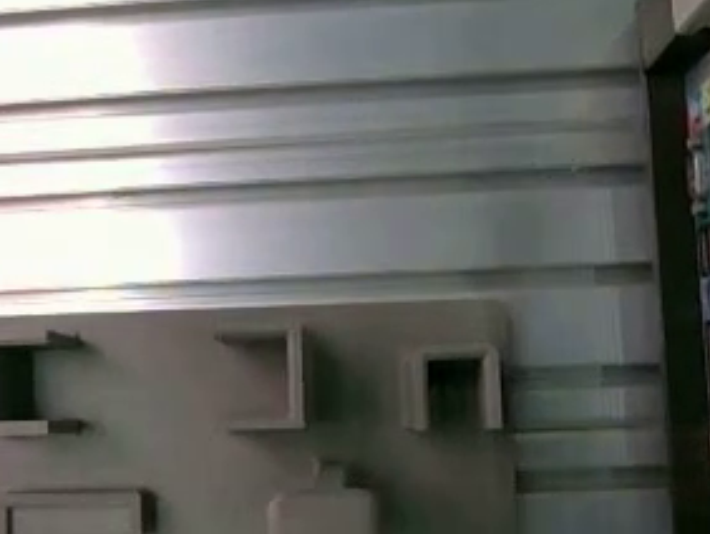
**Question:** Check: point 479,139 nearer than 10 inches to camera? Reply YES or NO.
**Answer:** NO

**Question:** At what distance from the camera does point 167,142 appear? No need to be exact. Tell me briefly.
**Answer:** Estimated at 16 inches.

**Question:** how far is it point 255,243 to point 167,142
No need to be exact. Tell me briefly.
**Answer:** They're about 2 inches apart.

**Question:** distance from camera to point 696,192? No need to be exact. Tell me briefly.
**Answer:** Close to 15 inches.

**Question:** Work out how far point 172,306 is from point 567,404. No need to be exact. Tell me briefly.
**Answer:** About 6 inches, straight-line.

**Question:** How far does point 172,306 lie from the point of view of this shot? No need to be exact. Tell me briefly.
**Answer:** The camera is 16 inches from point 172,306.

